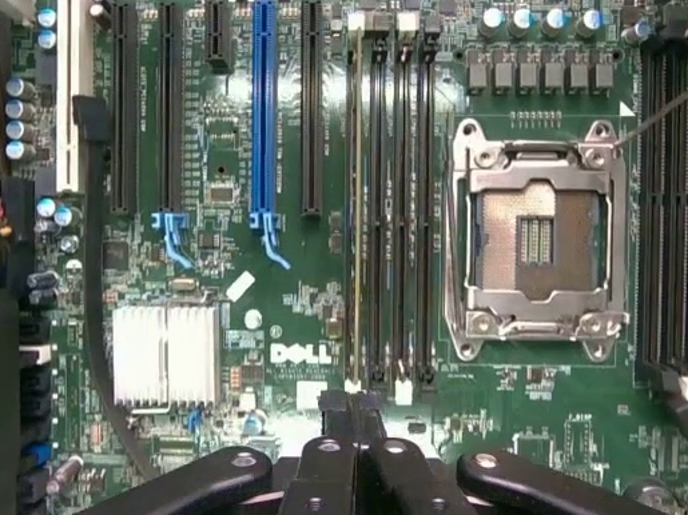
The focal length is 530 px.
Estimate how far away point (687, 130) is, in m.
0.222
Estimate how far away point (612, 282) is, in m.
0.221
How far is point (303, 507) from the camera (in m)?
0.084
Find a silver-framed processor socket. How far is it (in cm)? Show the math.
Pixel: (535, 240)
Endpoints: (535, 140), (535, 340)
Size in pixels = 340 − 140 = 200 px
True size ≈ 8.4 cm
Depth = focal length × true size ÷ size in pixels = 530 × 8.4 ÷ 200 = 22.3 cm
